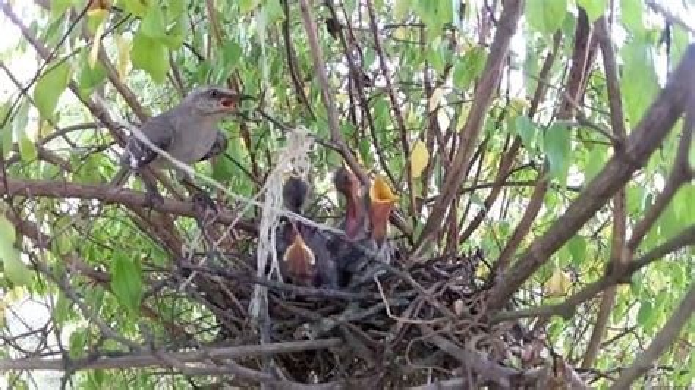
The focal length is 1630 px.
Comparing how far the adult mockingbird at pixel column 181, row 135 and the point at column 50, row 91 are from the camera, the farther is the adult mockingbird at pixel column 181, row 135.
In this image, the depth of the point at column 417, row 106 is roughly 168 cm.
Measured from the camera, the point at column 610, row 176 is 89 cm away.
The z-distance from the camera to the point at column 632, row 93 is 100 cm.
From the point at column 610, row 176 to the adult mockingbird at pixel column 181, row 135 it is 72 cm.
